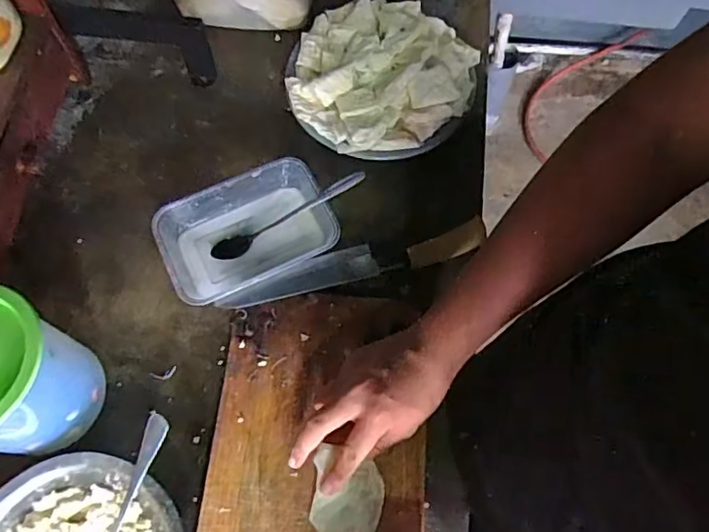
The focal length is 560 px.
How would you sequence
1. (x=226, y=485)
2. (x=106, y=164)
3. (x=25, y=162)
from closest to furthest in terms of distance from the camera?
(x=226, y=485) → (x=25, y=162) → (x=106, y=164)

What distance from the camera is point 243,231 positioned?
1.982ft

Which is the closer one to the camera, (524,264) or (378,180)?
(524,264)

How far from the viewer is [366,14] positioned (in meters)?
0.660

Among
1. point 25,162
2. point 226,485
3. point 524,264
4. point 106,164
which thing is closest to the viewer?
point 524,264

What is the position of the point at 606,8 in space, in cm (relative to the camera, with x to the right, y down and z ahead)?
(41.2, -42.1, 91.0)

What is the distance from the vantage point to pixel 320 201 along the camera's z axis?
57.9 cm

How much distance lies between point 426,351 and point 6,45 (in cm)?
49.7

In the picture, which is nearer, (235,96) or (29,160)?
(29,160)

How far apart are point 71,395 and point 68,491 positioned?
0.266 feet

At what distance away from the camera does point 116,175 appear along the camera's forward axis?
2.085 ft

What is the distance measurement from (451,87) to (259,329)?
1.124 feet

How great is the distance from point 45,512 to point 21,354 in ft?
0.524

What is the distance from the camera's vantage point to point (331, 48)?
0.645 meters

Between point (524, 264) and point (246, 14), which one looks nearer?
point (524, 264)

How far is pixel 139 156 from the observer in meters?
0.646

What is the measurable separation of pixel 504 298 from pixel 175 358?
1.053 ft

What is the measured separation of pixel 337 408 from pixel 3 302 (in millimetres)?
269

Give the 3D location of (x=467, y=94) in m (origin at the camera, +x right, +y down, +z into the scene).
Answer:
(0.129, -0.196, 0.636)

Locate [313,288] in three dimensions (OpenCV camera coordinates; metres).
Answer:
(-0.041, 0.023, 0.560)

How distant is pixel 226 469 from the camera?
1.606ft

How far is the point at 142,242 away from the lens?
0.606m

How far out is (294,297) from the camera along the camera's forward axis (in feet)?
1.819
